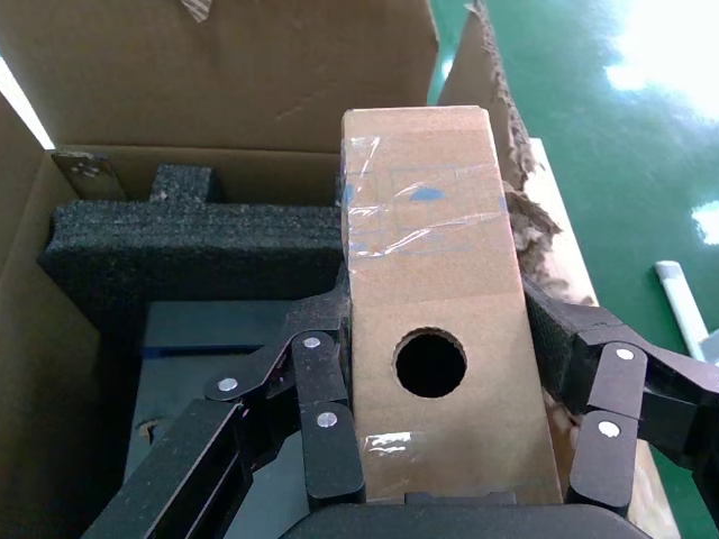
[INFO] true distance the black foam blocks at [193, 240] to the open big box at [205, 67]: 12.1 cm
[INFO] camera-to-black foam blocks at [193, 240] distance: 37.0 cm
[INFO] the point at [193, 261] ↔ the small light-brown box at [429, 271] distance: 28.2 cm
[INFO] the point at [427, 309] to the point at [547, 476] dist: 5.2 cm
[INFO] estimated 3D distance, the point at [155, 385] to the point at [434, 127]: 35.2 cm
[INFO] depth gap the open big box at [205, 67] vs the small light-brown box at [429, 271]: 20.7 cm
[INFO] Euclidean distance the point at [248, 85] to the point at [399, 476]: 31.4 cm
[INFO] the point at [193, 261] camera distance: 38.1 cm
